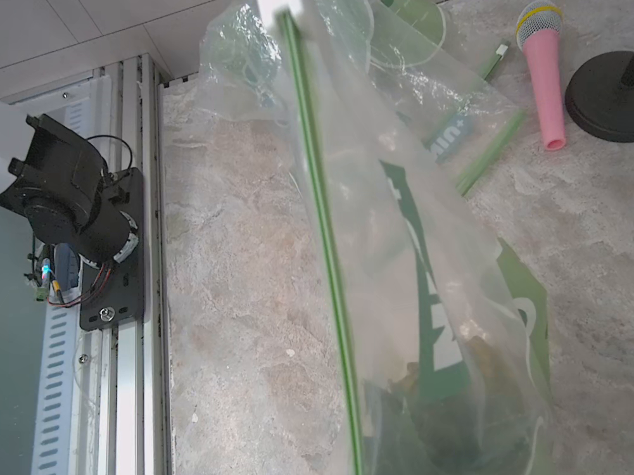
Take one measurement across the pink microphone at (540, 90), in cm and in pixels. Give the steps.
Actual span ~ 17.3 cm
Endpoints: (538, 0), (542, 142)
Span in pixels = sqrt((542 - 538)**2 + (142 - 0)**2) = 142 px
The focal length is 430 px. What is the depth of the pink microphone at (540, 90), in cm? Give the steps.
Distance from the camera = focal length * actual span / span in pixels = 430 * 17.3 / 142 = 52.4 cm
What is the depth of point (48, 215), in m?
0.403
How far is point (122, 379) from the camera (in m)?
0.453
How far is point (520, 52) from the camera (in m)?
0.552
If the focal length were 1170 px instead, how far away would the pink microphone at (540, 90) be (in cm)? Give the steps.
Distance from the camera = focal length * actual span / span in pixels = 1170 * 17.3 / 142 = 142.5 cm
